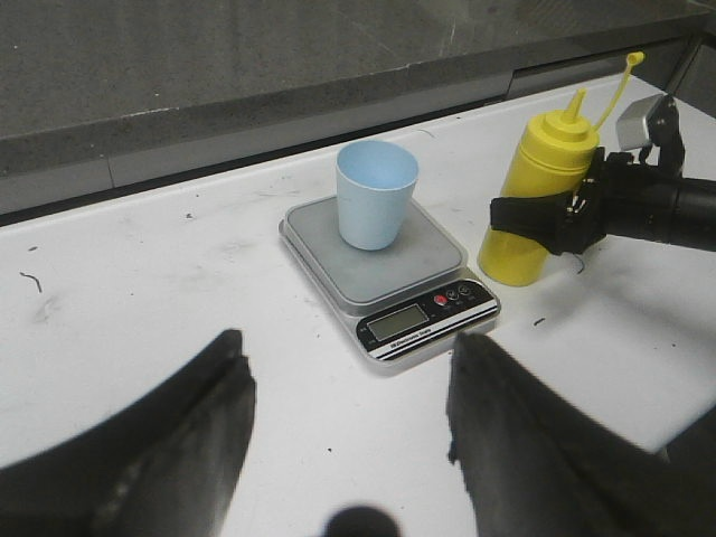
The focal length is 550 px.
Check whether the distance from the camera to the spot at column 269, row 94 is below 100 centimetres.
yes
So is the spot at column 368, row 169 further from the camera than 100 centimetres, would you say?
no
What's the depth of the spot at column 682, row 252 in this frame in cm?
62.5 centimetres
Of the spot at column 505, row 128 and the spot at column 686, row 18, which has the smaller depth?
the spot at column 505, row 128
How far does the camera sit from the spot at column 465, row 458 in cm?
10.5 centimetres
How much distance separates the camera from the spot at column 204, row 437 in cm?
8.7 centimetres
